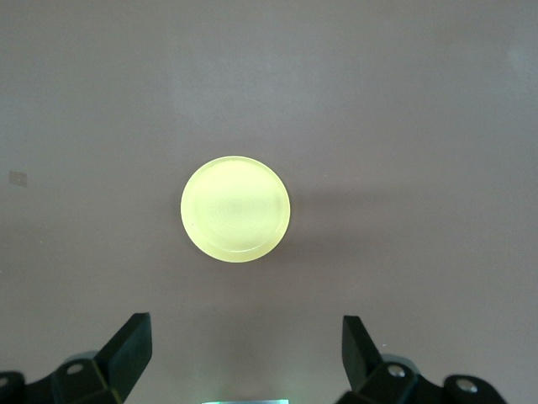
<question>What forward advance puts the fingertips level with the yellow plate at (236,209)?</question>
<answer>40.5 cm</answer>
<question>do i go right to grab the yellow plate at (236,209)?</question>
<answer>no</answer>
